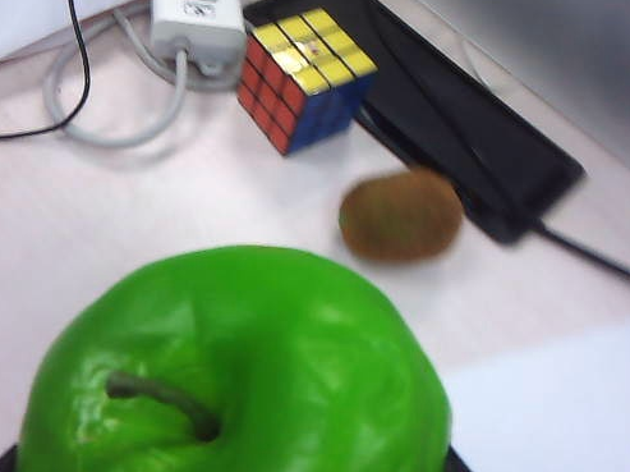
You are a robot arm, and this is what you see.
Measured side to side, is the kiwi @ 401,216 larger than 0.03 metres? yes
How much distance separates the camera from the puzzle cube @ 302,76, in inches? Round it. 13
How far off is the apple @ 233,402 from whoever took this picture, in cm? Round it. 9
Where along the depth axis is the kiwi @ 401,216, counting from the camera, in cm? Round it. 30
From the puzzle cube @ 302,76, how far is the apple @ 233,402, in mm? 265
